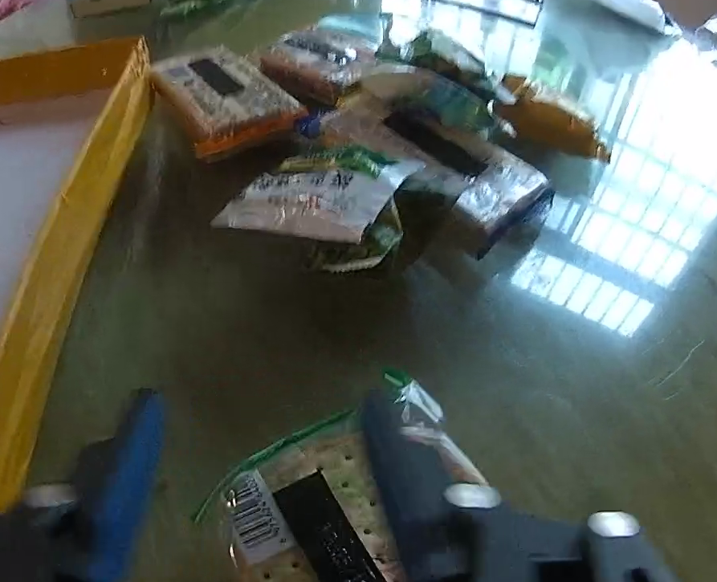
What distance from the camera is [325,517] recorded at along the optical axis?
0.115 metres

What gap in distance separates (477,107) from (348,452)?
0.162 metres

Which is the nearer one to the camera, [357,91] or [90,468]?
[90,468]

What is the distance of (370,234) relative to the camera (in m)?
0.163

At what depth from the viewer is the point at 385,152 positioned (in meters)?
0.218

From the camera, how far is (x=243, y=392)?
191 mm

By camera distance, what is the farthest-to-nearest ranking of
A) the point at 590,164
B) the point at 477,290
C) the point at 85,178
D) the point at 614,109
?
the point at 614,109 → the point at 590,164 → the point at 477,290 → the point at 85,178

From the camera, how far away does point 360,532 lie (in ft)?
0.369

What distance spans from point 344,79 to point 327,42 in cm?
5.5

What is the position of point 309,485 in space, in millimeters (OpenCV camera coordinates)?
(-11, 50, 121)

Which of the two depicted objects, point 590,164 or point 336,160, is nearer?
point 336,160

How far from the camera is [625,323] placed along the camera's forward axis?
0.229 m

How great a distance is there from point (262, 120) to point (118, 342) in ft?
0.420

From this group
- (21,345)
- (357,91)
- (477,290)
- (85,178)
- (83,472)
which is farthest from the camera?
(357,91)

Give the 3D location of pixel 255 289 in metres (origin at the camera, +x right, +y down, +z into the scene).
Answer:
(-0.047, -0.001, 0.224)

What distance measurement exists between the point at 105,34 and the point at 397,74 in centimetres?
31.8

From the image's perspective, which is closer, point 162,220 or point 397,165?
point 397,165

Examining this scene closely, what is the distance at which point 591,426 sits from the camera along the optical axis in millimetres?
194

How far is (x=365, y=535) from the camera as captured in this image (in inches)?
4.42

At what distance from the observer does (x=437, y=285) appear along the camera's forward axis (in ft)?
0.772

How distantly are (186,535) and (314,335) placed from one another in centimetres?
9.8

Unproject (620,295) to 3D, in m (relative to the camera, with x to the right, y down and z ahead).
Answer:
(0.142, 0.003, 0.240)

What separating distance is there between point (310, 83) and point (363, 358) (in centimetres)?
16.3
